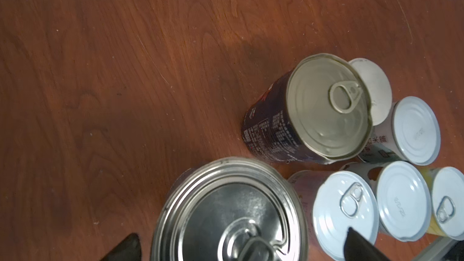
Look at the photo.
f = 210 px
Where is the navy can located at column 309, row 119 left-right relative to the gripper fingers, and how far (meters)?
Looks like 0.047 m to the right.

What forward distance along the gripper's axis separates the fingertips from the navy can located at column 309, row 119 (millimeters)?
67 mm from the fingertips.

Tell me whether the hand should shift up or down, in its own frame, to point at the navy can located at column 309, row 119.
Go up.

